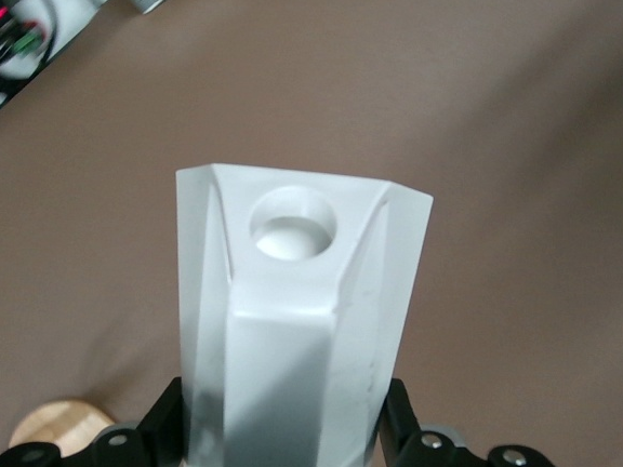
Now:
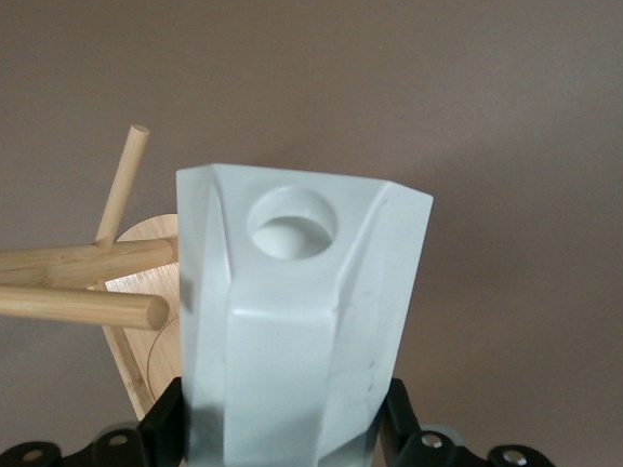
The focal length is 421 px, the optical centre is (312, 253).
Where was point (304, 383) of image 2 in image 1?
moved
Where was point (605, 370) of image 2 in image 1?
hidden
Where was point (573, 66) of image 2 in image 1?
hidden
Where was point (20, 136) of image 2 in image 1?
out of view
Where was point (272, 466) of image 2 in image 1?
moved
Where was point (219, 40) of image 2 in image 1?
[29, 272]
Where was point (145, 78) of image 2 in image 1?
out of view
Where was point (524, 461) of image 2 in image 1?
on the gripper
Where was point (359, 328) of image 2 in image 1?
moved
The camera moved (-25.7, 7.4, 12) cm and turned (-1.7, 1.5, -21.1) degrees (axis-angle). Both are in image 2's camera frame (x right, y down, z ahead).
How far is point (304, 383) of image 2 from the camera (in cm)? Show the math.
In image 1: it moved, so can't triangulate
Estimated depth: about 10.2 cm
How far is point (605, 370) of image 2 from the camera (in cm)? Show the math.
In image 1: hidden, so can't triangulate
Estimated depth: about 41.6 cm
